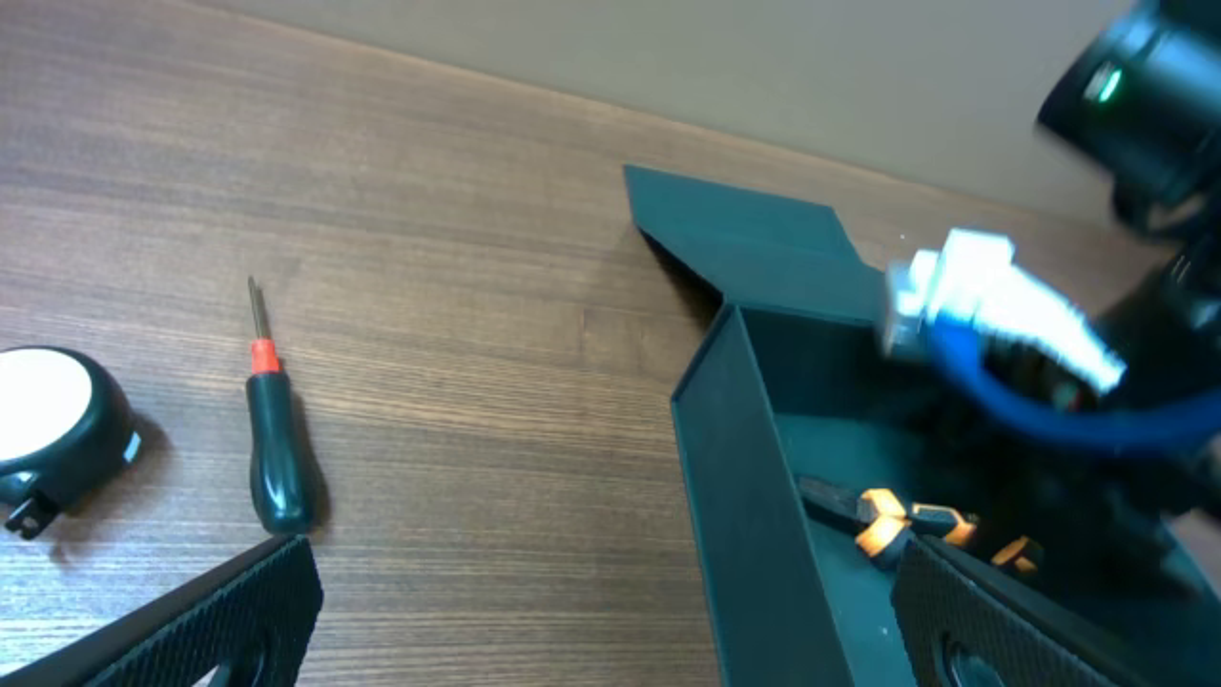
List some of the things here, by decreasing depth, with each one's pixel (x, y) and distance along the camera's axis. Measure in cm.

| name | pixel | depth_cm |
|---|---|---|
| dark green box | [790, 376] | 34.1 |
| black and orange tool | [880, 521] | 30.5 |
| screwdriver | [285, 478] | 23.6 |
| black tape measure | [67, 426] | 21.1 |

